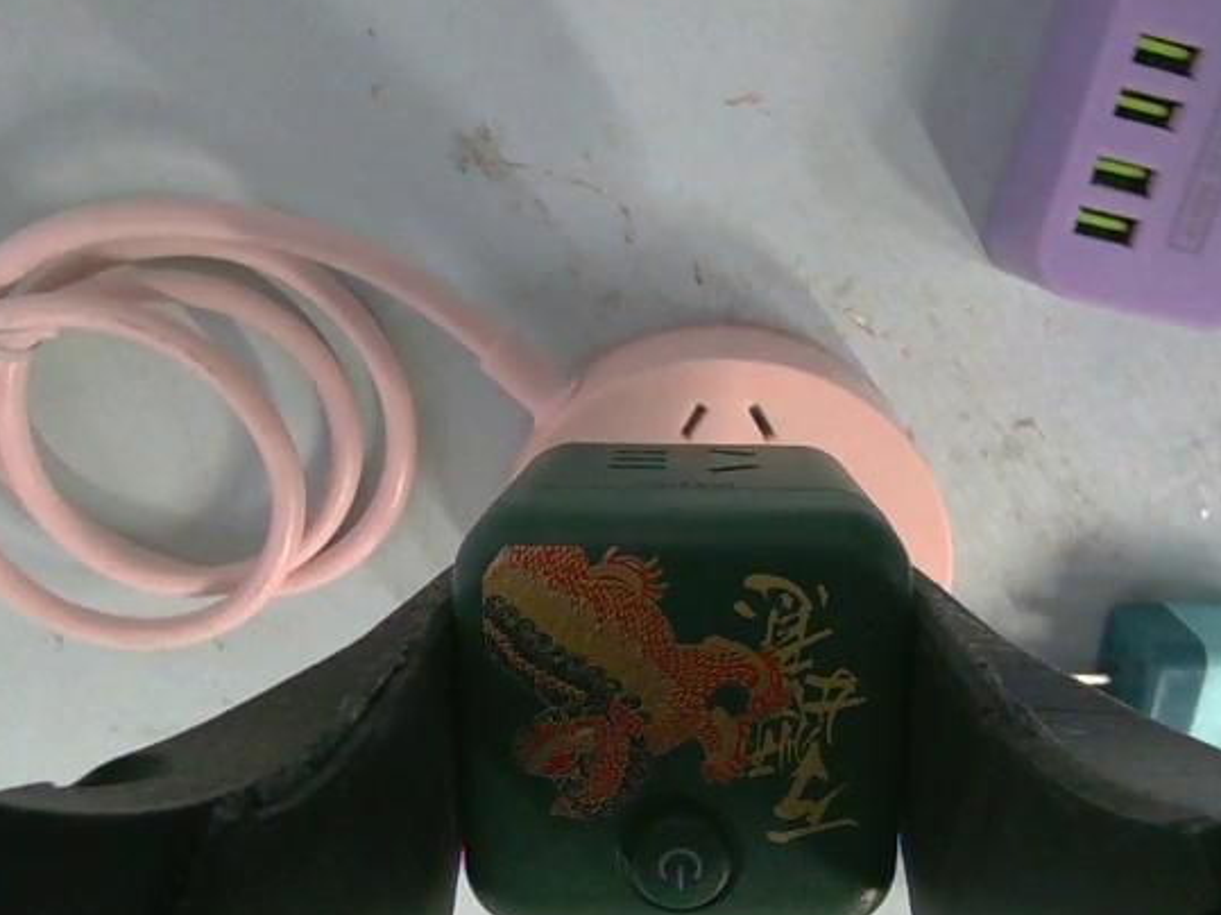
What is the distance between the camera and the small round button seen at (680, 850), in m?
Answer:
Depth: 0.12 m.
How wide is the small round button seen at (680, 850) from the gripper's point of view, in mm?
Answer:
I'd put it at 13 mm.
